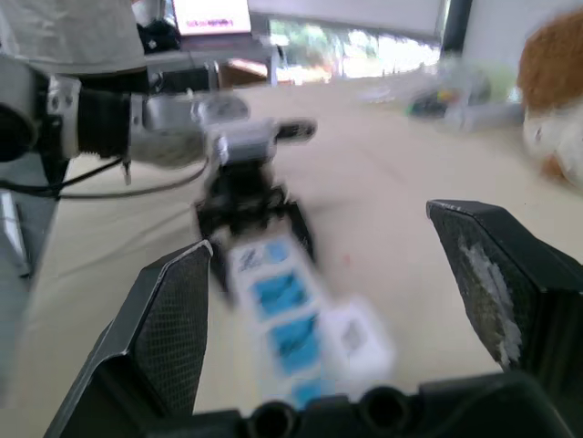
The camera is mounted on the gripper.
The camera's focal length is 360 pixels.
Input: what depth is the surface at (224, 210) at
Answer in a sentence.
Output: It's about 28.3 cm away.
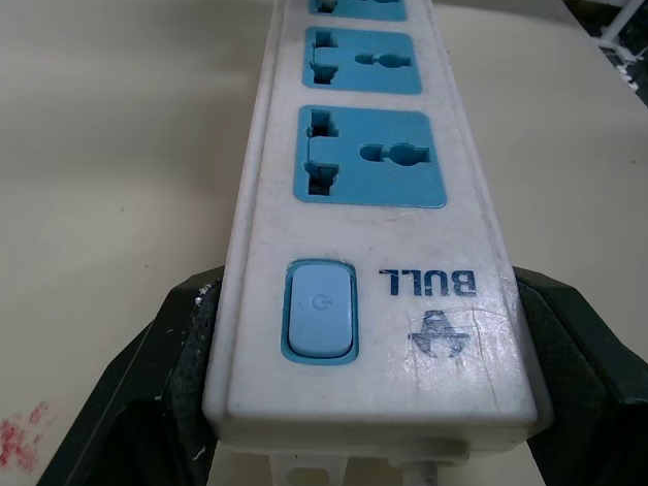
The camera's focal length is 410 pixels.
Input: what depth is the surface at (310, 123) at
Answer in a sentence.
Output: It's about 9.9 cm away.
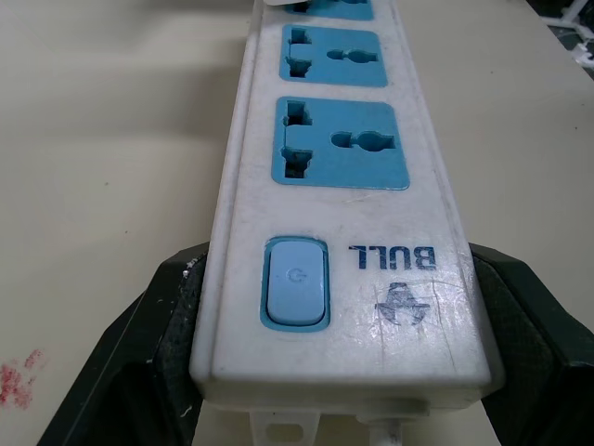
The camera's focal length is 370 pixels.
Input: what depth is the surface at (406, 350) at
Answer in a sentence.
Output: It's about 6.6 cm away.
